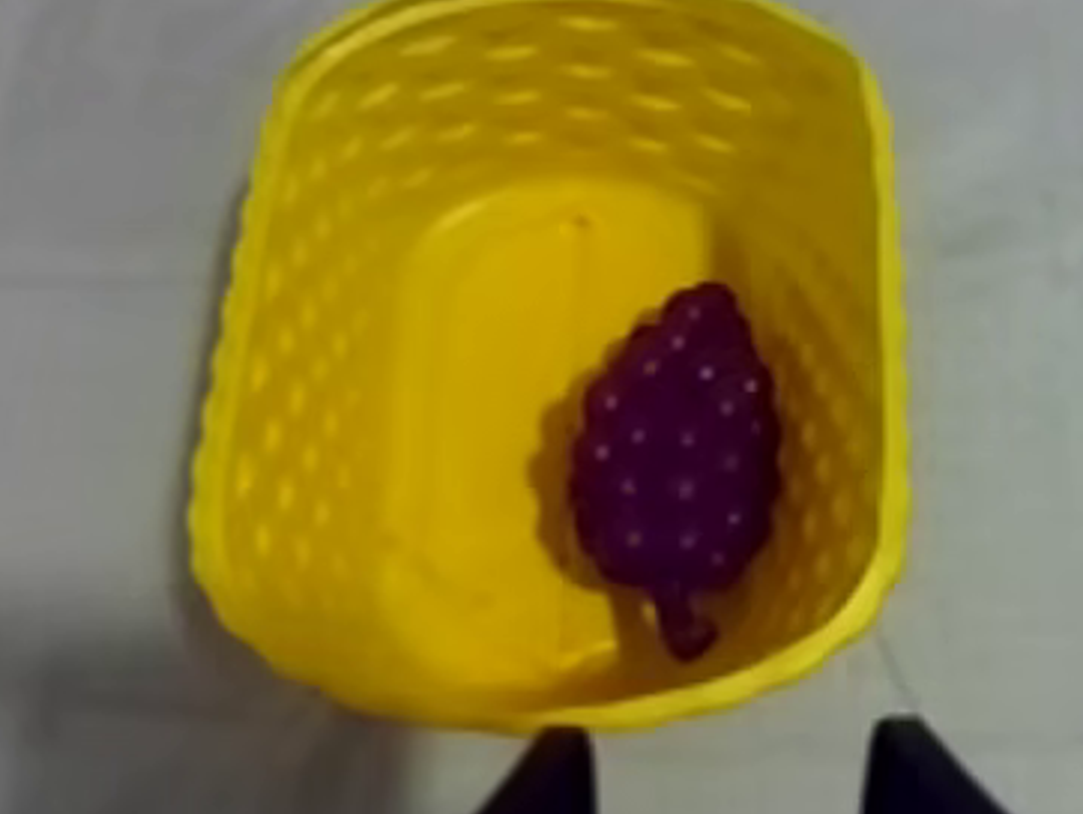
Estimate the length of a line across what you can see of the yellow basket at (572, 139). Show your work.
Actual size ≈ 19.0 cm
Edges: (216, 347), (899, 347)
Size in pixels = 899 - 216 = 683 px
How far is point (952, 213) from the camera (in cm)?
45.3
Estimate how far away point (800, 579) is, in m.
0.34
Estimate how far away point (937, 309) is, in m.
0.44
